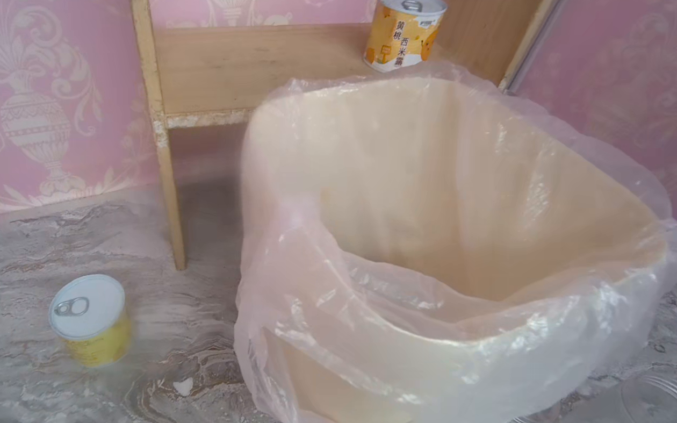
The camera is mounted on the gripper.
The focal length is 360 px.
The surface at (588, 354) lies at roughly 189 millimeters from the camera.
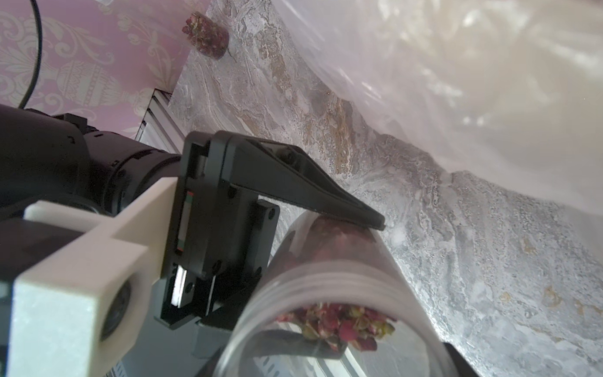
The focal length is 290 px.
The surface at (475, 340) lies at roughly 259 millimeters from the camera.
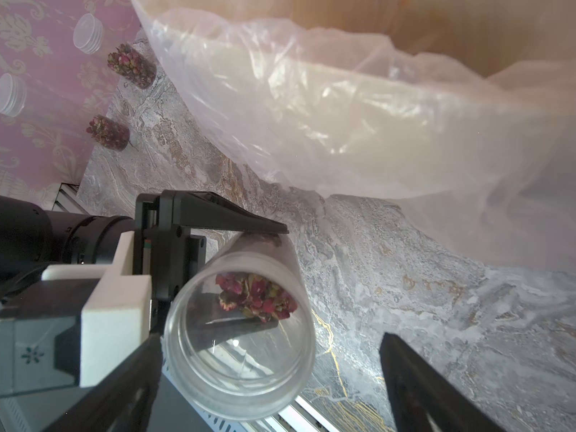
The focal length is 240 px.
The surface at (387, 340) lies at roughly 96 millimeters from the camera.
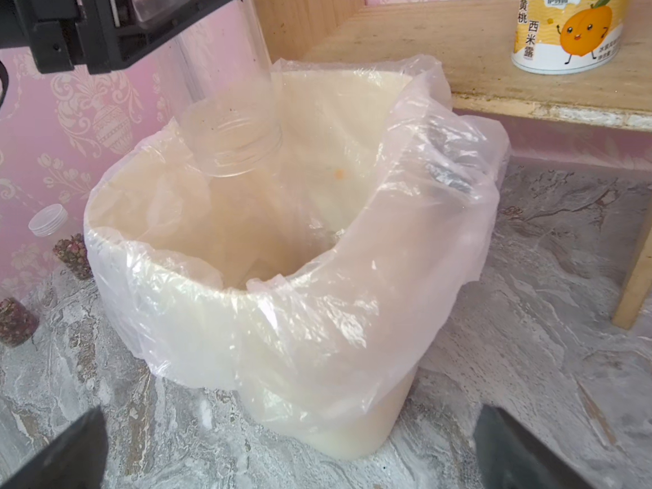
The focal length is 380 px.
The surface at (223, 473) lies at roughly 384 millimeters from the camera.
